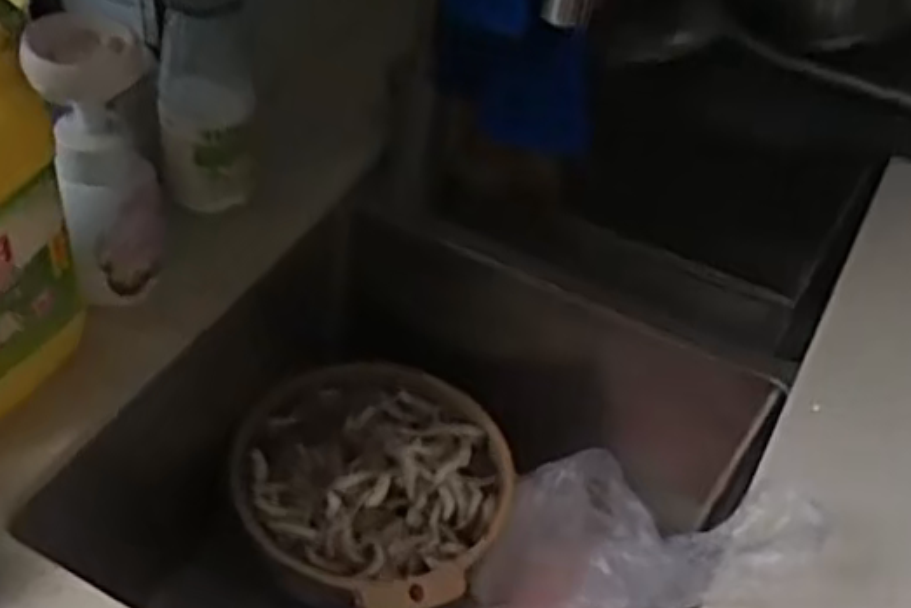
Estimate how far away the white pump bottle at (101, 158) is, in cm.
63.7
